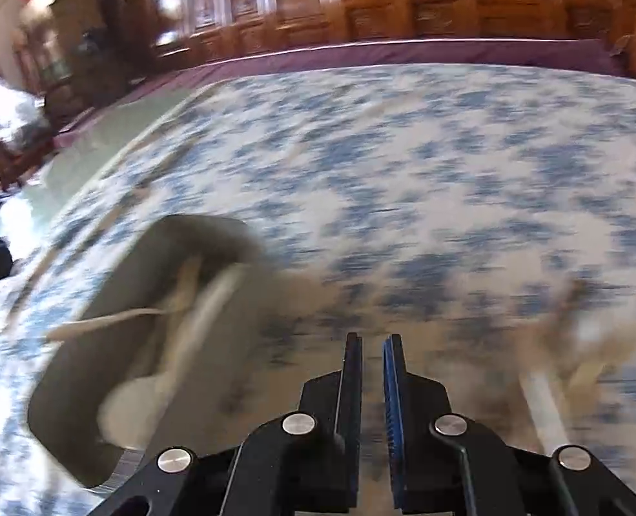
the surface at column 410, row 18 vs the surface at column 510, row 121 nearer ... the surface at column 510, row 121
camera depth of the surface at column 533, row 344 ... 8.2 in
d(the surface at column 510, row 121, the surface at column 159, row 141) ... 20.9 in
